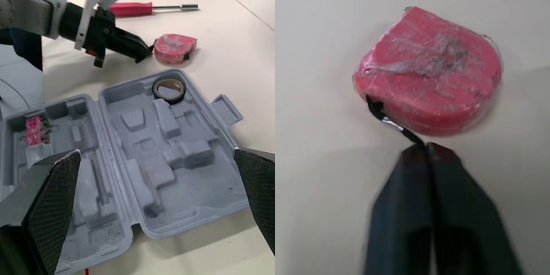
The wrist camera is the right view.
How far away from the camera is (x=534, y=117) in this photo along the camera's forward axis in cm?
11.2

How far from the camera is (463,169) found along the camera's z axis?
7.8 cm

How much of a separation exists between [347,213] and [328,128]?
3.7 centimetres

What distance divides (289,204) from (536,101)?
4.48 inches

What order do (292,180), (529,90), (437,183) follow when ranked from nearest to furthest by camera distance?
(437,183) < (292,180) < (529,90)

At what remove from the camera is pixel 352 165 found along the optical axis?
3.85 inches

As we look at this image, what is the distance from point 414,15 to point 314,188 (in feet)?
0.296

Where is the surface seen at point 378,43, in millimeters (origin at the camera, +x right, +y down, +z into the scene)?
(-15, -41, 107)

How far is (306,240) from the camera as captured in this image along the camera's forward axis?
8.4cm

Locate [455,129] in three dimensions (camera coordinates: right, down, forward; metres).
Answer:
(0.017, -0.003, 0.101)

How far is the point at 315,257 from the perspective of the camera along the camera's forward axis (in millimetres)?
81

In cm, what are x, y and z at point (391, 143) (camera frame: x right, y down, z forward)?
(-0.9, 0.3, 10.3)

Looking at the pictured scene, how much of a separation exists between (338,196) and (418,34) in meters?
0.077

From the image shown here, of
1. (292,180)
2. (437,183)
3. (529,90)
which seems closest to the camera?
(437,183)

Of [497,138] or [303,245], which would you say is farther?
[497,138]

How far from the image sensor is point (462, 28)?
11.6 cm

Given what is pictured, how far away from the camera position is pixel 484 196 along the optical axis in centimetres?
6.8

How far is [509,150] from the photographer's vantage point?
0.104 metres

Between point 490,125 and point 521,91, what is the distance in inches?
1.02

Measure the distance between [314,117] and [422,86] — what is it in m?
0.049

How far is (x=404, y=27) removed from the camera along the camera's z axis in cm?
11.3

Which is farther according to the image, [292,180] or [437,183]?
[292,180]

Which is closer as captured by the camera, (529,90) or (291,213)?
(291,213)
